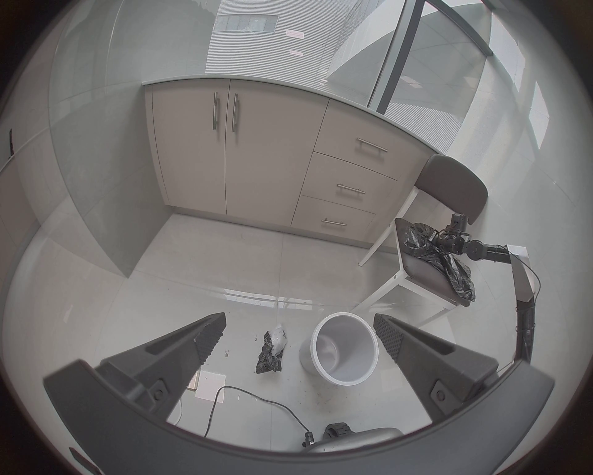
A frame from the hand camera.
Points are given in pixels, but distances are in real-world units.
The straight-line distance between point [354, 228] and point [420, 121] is 38 in.
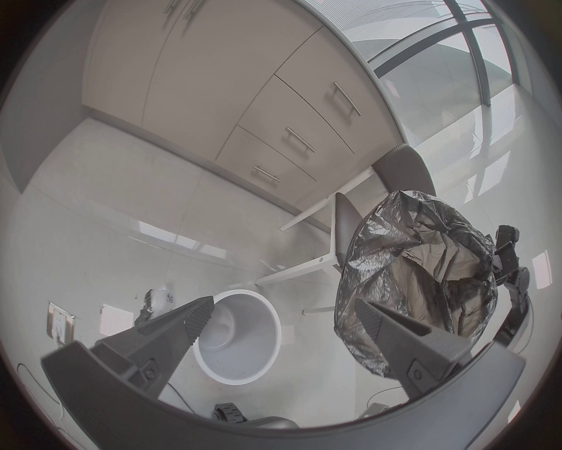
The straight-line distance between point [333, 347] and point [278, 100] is 52 in.
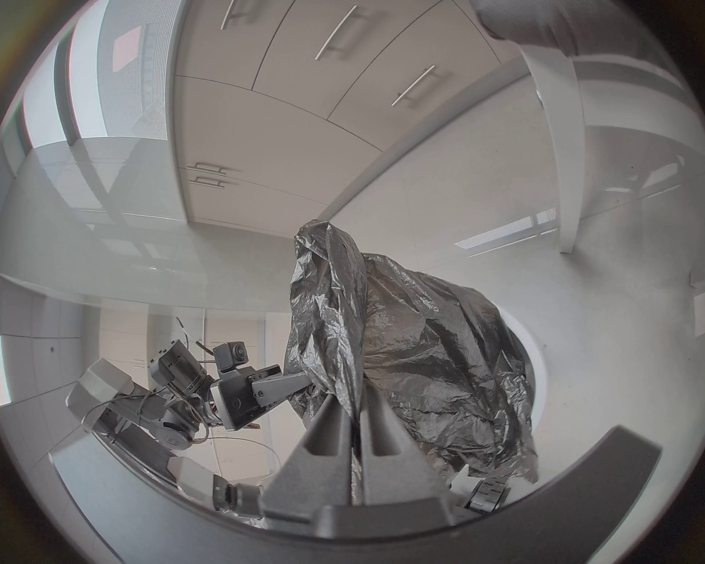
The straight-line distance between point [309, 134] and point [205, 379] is 26 in.
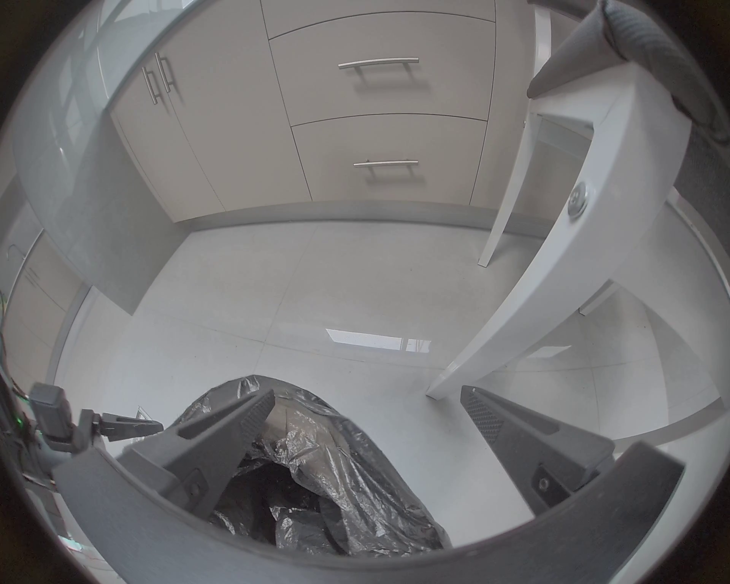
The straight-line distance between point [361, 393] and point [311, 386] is 4 in.
